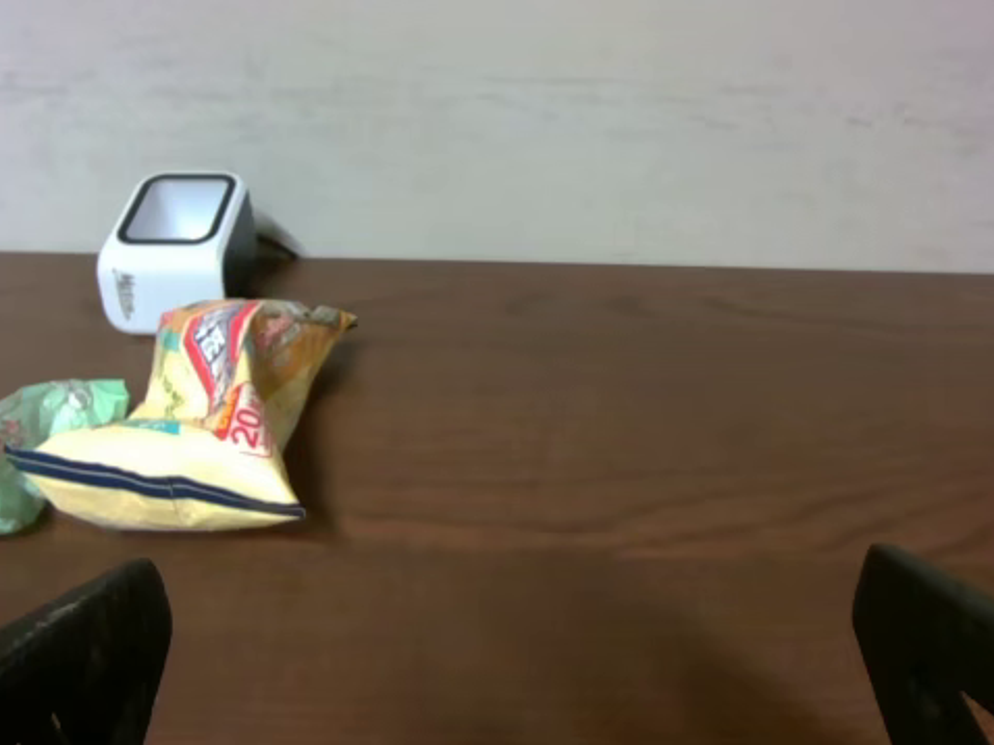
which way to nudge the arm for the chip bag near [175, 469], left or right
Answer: Left!
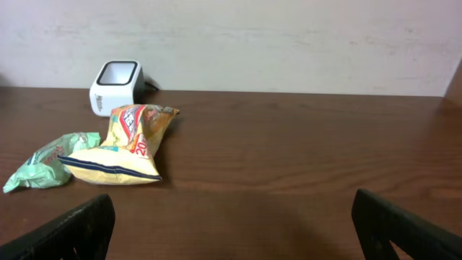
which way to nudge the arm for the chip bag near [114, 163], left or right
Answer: Left!
